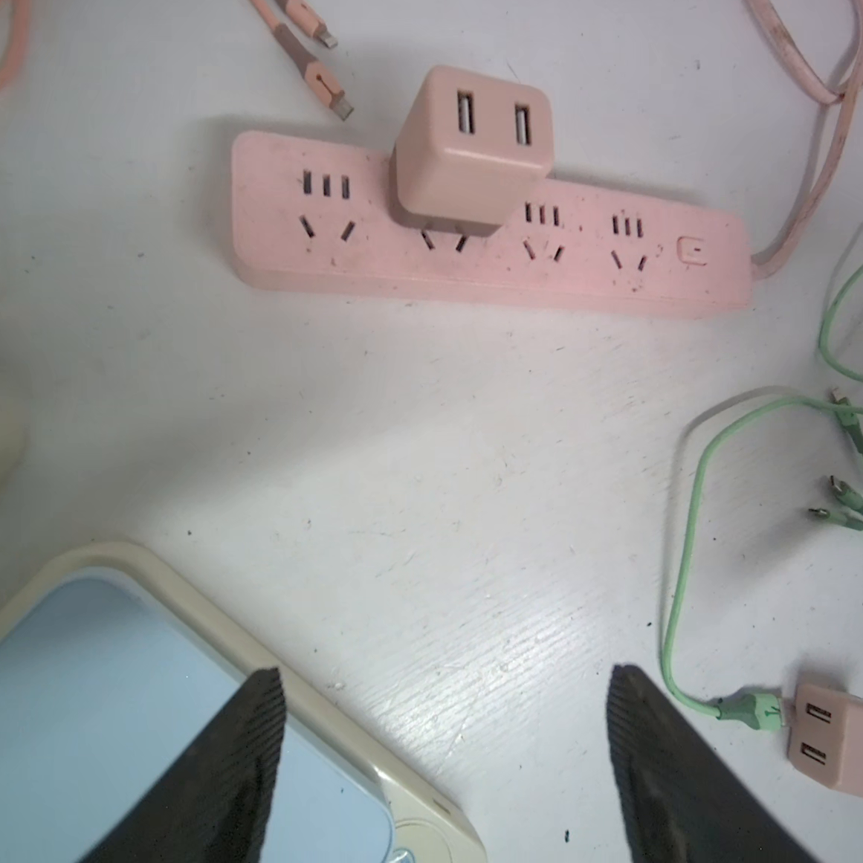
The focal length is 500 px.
### If someone wants to set a spoon beside the pink power strip on the side opposite the gripper, which side, left or right, in the camera's view should they use?
Right

### To line up the gripper with the pink power strip, which way, right or left, should the gripper be moved in the camera's view?
Right

